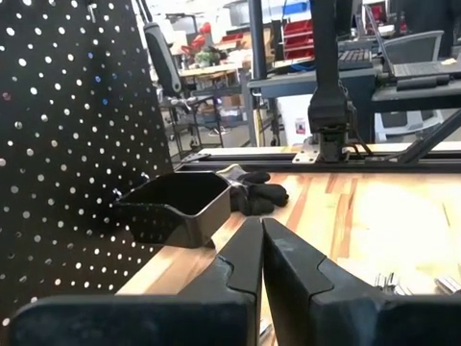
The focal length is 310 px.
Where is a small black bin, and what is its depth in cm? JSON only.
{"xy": [174, 210], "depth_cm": 31.2}
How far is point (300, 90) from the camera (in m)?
1.09
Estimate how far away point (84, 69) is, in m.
0.33
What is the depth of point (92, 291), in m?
0.34
